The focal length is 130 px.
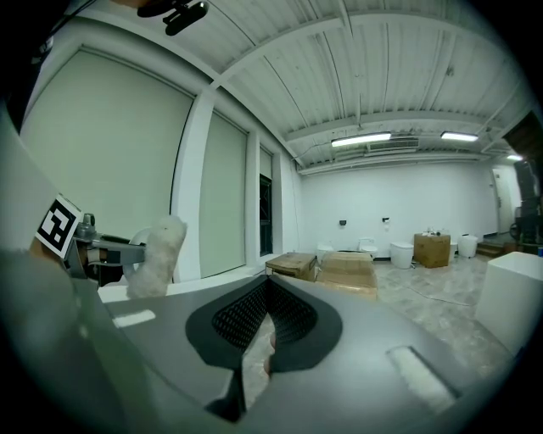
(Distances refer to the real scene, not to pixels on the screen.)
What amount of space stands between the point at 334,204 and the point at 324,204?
0.872 ft

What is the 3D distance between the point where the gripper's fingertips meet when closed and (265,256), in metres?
2.237

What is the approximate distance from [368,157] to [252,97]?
2701 mm

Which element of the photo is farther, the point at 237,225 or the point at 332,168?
the point at 332,168

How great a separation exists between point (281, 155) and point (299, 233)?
5.999ft

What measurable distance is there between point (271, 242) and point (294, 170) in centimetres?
187.2

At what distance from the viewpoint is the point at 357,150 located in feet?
8.258

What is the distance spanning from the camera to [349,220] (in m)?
2.924

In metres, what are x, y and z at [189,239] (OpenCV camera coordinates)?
(-0.683, 0.217, 0.971)

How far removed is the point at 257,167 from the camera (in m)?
1.806

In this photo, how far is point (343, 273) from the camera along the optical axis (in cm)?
107.6

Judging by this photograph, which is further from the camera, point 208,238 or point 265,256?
point 265,256

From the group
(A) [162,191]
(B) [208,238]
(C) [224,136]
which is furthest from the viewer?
(C) [224,136]

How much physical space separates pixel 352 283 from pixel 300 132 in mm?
2472

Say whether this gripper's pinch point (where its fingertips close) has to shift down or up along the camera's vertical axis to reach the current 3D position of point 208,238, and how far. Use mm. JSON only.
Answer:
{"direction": "down", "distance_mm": 214}

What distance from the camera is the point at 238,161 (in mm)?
1732

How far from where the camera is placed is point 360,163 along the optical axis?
8.440 feet

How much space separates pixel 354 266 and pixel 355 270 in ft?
0.154

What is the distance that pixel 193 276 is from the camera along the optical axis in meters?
0.960

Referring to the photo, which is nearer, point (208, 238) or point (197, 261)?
point (197, 261)

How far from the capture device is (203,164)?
126.1 cm

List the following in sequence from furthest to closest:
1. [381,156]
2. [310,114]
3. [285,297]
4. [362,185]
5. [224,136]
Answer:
[362,185] > [381,156] > [310,114] > [224,136] > [285,297]

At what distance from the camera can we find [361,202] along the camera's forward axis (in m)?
2.785

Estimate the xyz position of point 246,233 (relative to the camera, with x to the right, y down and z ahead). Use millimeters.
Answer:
(-334, 274, 1752)

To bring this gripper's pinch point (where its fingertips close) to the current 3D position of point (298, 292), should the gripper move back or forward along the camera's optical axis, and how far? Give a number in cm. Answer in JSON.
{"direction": "back", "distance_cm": 2.8}

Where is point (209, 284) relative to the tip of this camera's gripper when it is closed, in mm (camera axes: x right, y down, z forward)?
(-523, 558, 860)

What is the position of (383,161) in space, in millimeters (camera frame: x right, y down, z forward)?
(2628, -1216, 2281)
